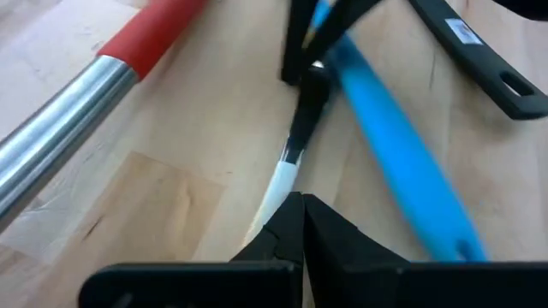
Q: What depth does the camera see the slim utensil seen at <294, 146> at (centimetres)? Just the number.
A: 12.5
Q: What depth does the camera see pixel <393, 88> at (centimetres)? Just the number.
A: 14.9
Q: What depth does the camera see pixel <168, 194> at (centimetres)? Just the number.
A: 11.4
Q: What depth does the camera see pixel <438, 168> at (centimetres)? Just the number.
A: 12.3
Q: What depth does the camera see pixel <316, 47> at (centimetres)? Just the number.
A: 13.0
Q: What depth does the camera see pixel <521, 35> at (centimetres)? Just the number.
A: 17.6
